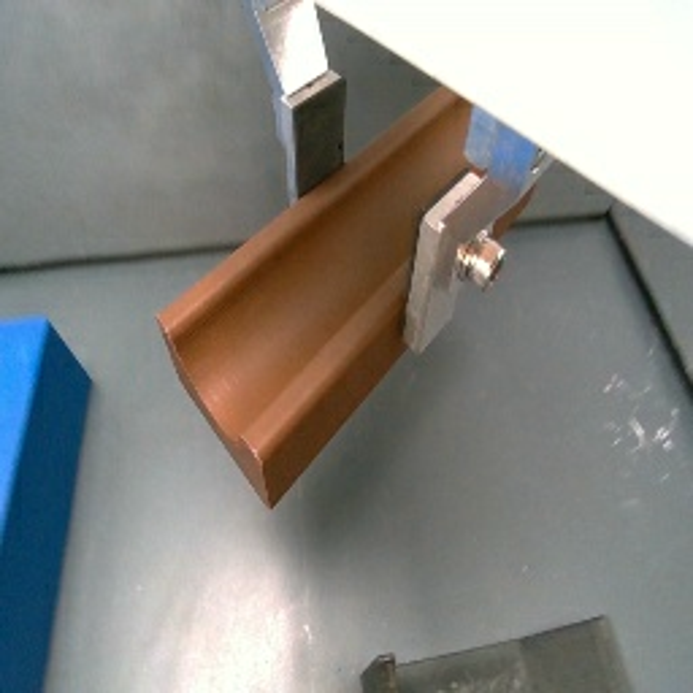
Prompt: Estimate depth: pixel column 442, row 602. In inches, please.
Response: The camera is 8.4 inches from pixel column 442, row 602.

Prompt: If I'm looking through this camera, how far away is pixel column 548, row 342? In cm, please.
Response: It's about 28.2 centimeters away.

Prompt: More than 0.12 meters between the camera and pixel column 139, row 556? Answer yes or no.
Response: Yes

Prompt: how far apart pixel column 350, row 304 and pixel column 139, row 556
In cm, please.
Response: Just about 16.4 centimeters.

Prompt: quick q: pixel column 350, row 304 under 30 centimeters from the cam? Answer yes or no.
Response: Yes

